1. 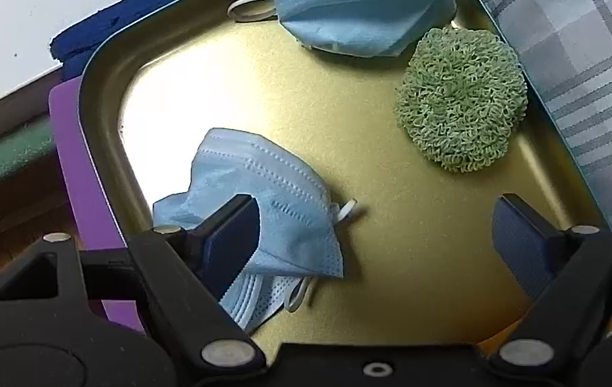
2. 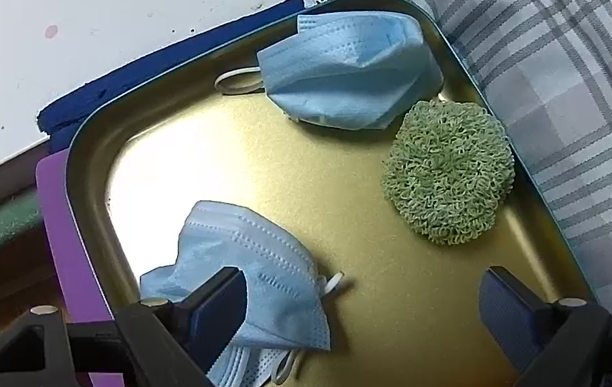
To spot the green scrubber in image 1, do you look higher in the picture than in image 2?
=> yes
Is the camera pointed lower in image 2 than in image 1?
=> no
